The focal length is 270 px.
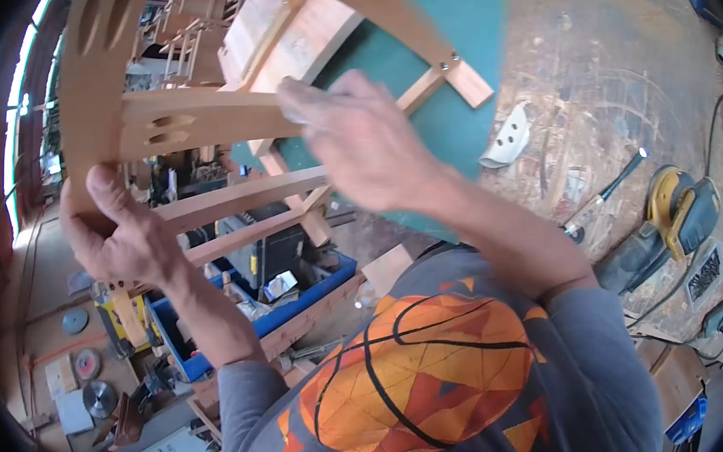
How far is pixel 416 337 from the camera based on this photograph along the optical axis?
25.6 centimetres

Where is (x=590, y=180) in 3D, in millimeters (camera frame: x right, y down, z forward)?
(367, -74, 305)

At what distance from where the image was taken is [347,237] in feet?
5.53

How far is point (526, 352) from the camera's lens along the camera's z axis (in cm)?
15.1

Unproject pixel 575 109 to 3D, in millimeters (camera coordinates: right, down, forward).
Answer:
(341, -188, 291)

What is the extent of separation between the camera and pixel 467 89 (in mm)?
325

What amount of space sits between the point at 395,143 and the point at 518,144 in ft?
0.90

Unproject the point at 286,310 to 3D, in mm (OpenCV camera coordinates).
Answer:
(-352, 392, 1157)

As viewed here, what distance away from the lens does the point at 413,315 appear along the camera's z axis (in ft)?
0.99

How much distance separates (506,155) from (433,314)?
0.25m

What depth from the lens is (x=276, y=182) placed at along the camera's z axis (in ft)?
1.16

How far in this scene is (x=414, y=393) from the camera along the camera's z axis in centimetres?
17.0

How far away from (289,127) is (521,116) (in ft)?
1.15

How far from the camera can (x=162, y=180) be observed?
1.64 meters

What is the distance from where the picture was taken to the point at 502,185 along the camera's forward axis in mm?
393

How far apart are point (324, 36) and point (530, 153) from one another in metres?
0.39
